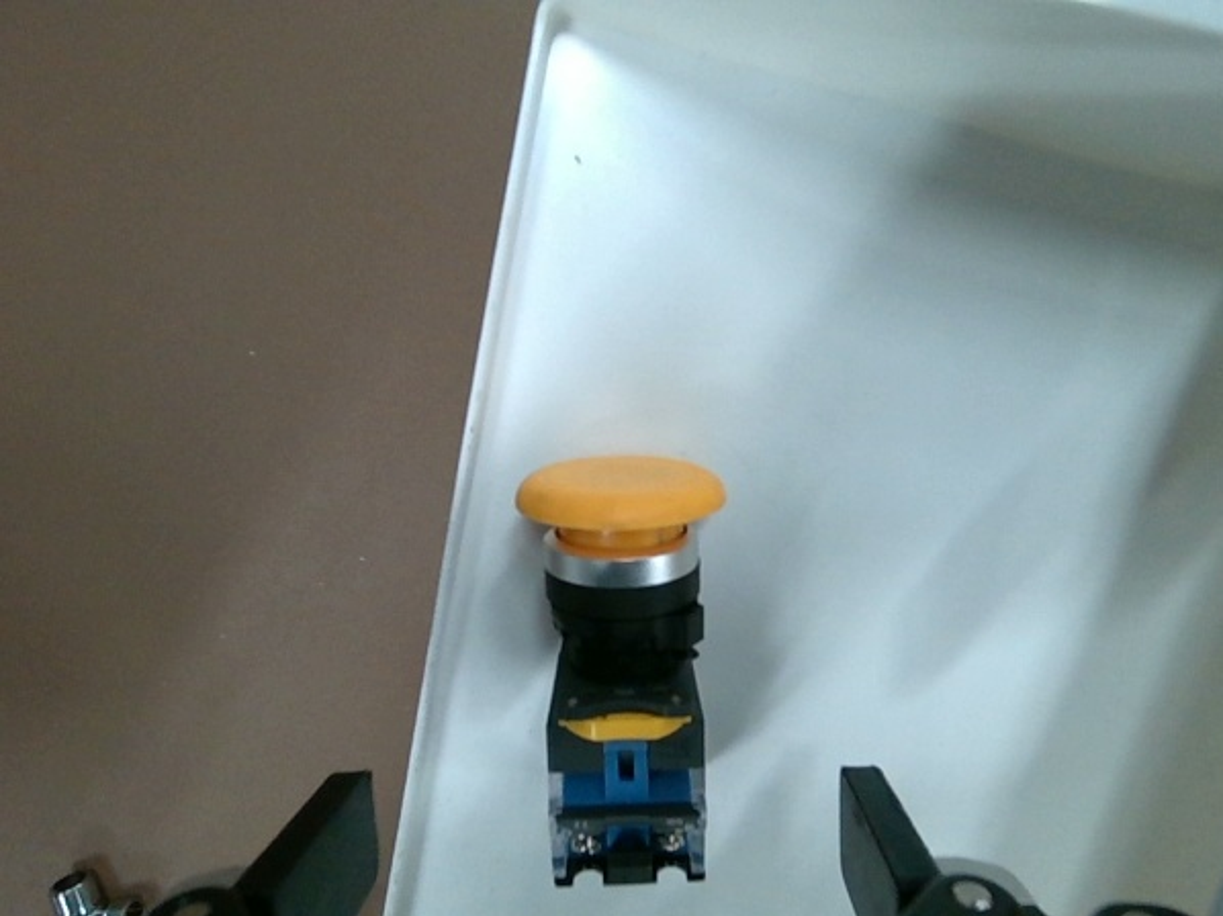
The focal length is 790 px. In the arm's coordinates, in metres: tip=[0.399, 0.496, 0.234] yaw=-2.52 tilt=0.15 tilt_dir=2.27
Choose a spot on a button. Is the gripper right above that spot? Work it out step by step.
Button: at (616, 657)
Going straight down, the gripper lands at: (607, 781)
Error right in the image ≈ 0.002 m
Error up in the image ≈ 0.027 m
Image right, in the arm's axes = (cos(yaw), sin(yaw)) = (cos(-2.52), sin(-2.52)) = (-0.813, -0.582)
Image up, in the arm's axes = (-sin(yaw), cos(yaw)) = (0.582, -0.813)
Move = error right × image right + error up × image up = 0.002 × (-0.813, -0.582) + 0.027 × (0.582, -0.813) = (0.014, -0.023) m
New position = tip + move = (0.399, 0.496) + (0.014, -0.023) = (0.413, 0.473) m
Length of the move = √(0.014² + (-0.023)²) = 0.027 m
Lined up (within 0.02 m)? 0.027 ≥ 0.02, so no
